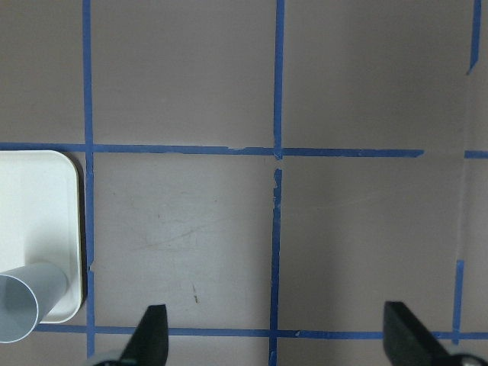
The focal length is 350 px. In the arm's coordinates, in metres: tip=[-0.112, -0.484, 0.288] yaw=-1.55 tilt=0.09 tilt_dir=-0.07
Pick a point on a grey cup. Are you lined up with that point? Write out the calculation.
Grey cup: pixel (19, 306)
Going straight down, the gripper lands at: (256, 222)
Error right in the image ≈ -0.293 m
Error up in the image ≈ -0.093 m
Image right, in the arm's axes = (cos(yaw), sin(yaw)) = (cos(-1.55), sin(-1.55)) = (0.021, -1.000)
Image up, in the arm's axes = (-sin(yaw), cos(yaw)) = (1.000, 0.021)
Move = error right × image right + error up × image up = -0.293 × (0.021, -1.000) + (-0.093) × (1.000, 0.021) = (-0.099, 0.291) m
Target = tip + move = (-0.112, -0.484) + (-0.099, 0.291) = (-0.211, -0.193) m
Length of the move = √((-0.099)² + 0.291²) = 0.307 m
Lined up (within 0.02 m)? 0.307 ≥ 0.02, so no
